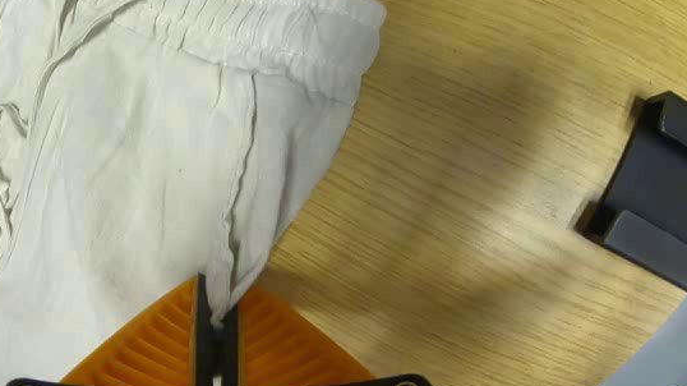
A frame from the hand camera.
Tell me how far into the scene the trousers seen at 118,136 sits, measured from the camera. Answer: 17.2 centimetres, roughly.
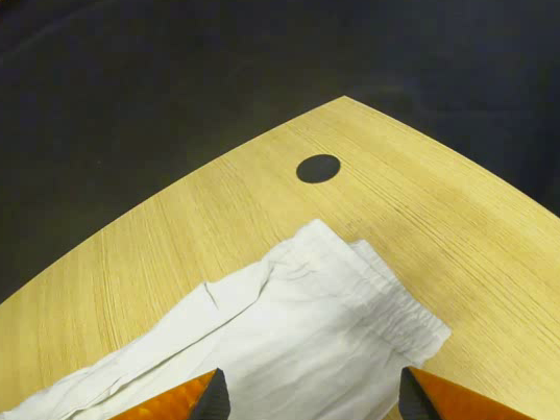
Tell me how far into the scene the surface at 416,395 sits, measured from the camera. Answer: 10.2 centimetres, roughly.
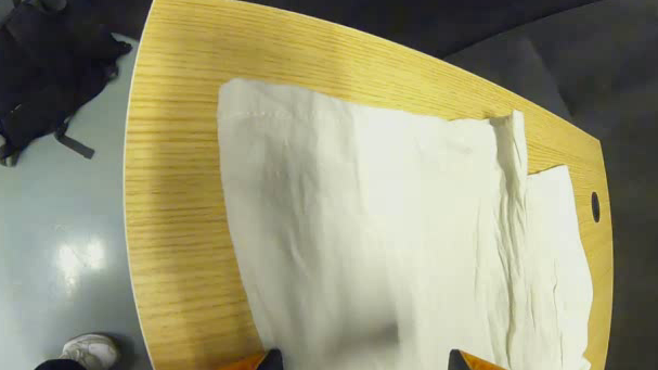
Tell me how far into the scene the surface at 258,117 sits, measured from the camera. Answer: 16.1 centimetres, roughly.
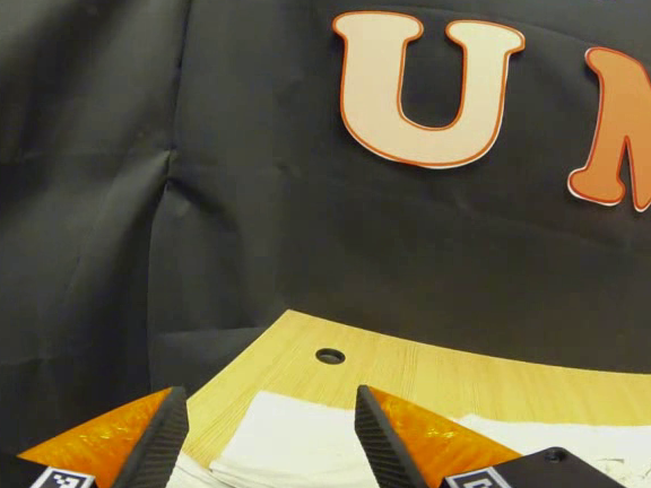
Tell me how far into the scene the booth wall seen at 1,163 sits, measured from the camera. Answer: 38.3 centimetres, roughly.
